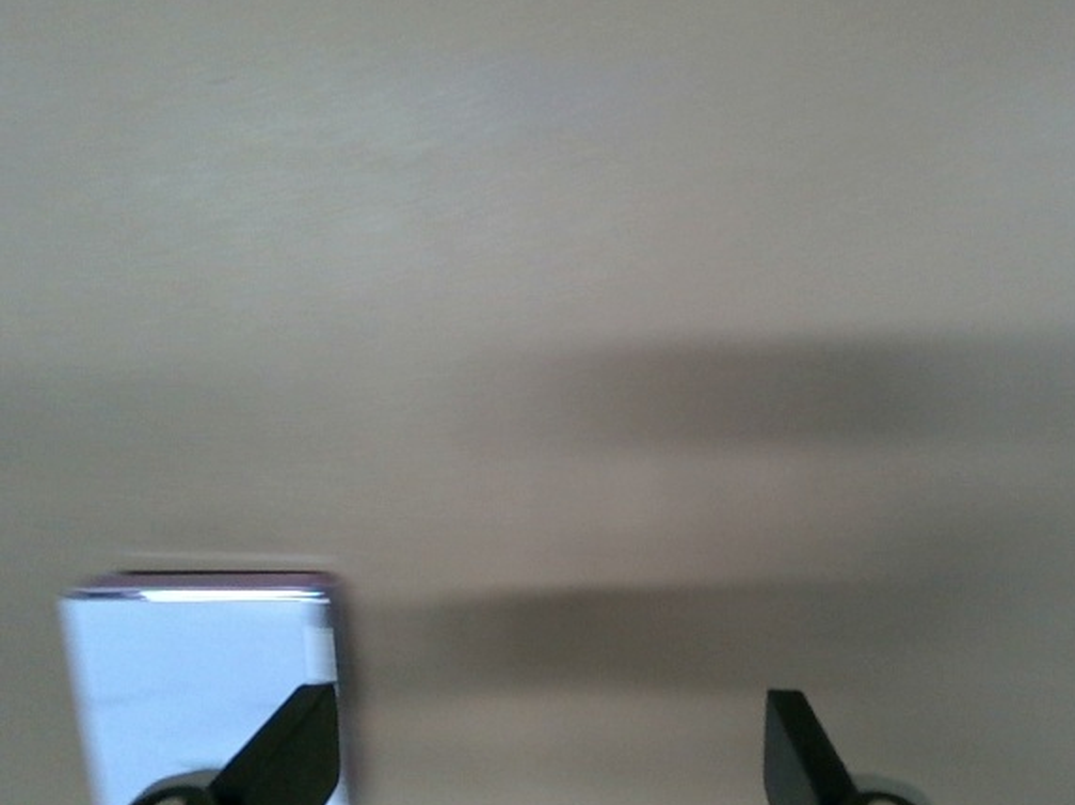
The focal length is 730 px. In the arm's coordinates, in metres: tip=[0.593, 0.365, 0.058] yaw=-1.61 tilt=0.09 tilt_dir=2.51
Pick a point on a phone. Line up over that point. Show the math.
Phone: at (187, 683)
Going straight down, the gripper lands at: (580, 597)
Offset right in the picture ≈ -0.118 m
Offset up in the picture ≈ -0.022 m
Picture right, in the arm's axes = (cos(yaw), sin(yaw)) = (cos(-1.61), sin(-1.61)) = (-0.039, -0.999)
Picture up, in the arm's axes = (-sin(yaw), cos(yaw)) = (0.999, -0.039)
Move = offset right * picture right + offset up * picture up = -0.118 * (-0.039, -0.999) + (-0.022) * (0.999, -0.039) = (-0.017, 0.119) m
Goal = tip + move = (0.593, 0.365) + (-0.017, 0.119) = (0.576, 0.484) m
Distance to move = sqrt((-0.017)^2 + 0.119^2) = 0.120 m
Lined up to begin with (within 0.02 m)? 0.120 >= 0.02, so no
